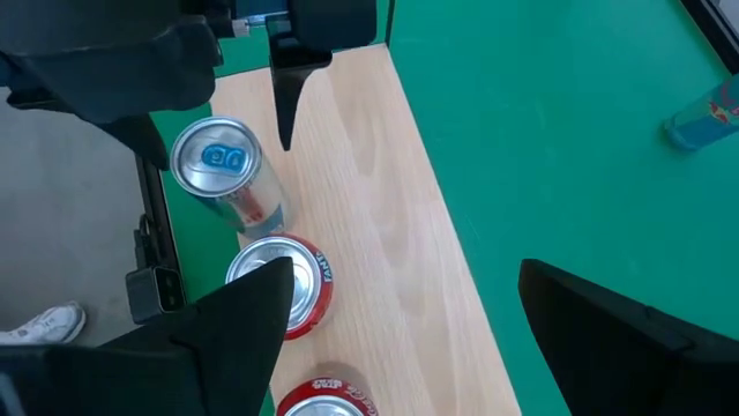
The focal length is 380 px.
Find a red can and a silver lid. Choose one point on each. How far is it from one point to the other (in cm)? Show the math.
Red can: pixel (325, 398), depth ~ 21.0 cm
Silver lid: pixel (216, 150), depth ~ 22.3 cm
Offset across the image ~ 15.6 cm
Depth offset = 22.3 - 21.0 = 1.3 cm
Straight-line distance = sqrt(offset across the image**2 + depth offset**2) = sqrt(15.6**2 + 1.3**2) = 15.7 cm
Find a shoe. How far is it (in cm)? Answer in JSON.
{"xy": [54, 327], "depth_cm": 96.9}
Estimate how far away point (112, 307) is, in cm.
107.0
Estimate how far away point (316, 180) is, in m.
0.368
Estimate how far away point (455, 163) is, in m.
0.429
